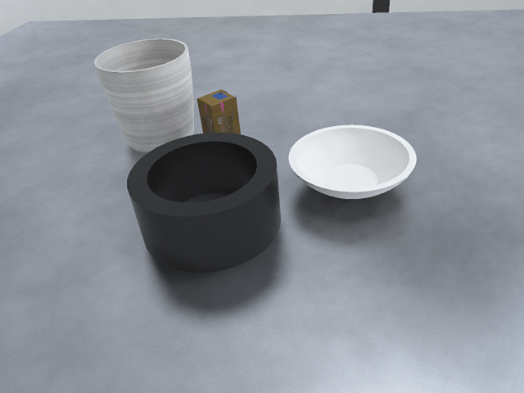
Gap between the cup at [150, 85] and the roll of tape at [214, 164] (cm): 6 cm
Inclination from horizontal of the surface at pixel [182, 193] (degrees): 90°
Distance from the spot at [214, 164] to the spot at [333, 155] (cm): 10 cm
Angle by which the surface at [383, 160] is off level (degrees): 40°
